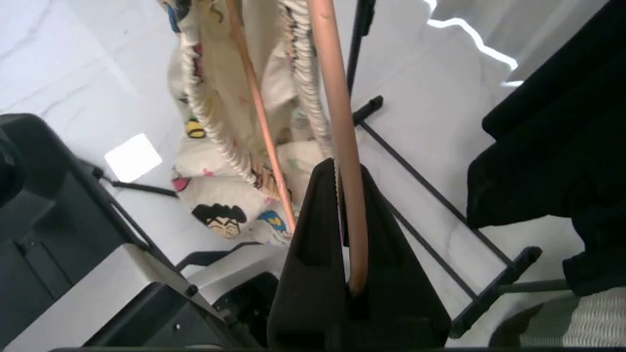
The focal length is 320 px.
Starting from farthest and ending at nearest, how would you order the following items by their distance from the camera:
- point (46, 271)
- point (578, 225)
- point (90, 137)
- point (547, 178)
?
point (90, 137) > point (547, 178) > point (578, 225) > point (46, 271)

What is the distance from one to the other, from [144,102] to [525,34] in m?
1.445

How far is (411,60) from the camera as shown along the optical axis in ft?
4.238

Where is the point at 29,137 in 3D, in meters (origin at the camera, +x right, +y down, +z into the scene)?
(-0.301, -0.042, 0.335)

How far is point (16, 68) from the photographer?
120.2 cm

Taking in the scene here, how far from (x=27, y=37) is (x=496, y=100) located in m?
1.882

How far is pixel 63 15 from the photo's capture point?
1.302 m

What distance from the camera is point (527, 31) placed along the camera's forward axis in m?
1.146

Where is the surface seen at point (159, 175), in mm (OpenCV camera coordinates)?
(-513, -3, 1077)

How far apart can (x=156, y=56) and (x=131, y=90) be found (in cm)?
17.9

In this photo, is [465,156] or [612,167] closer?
[612,167]

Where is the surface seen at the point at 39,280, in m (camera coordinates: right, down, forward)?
(-0.261, 0.100, 0.301)

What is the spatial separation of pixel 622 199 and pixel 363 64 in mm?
1075

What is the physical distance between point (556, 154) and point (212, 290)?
70.8cm

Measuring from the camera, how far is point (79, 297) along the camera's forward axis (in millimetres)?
292

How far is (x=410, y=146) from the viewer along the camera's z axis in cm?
115.7

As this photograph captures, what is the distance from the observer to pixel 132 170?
108.1 cm

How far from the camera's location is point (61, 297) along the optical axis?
292 millimetres

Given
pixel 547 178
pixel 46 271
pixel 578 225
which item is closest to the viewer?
pixel 46 271

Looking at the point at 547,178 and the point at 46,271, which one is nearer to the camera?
the point at 46,271

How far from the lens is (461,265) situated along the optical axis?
100.8 centimetres

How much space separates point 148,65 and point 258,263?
3.123 ft
